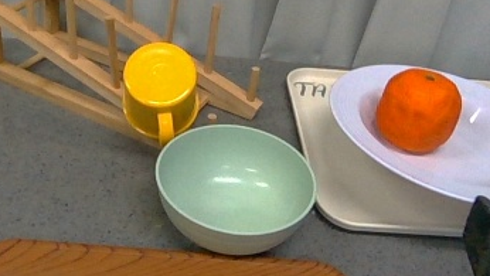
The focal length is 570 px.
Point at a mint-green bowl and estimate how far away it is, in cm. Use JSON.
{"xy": [237, 186], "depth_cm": 53.4}
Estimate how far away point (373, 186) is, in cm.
56.2
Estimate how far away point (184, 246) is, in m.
0.48
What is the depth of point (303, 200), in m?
0.48
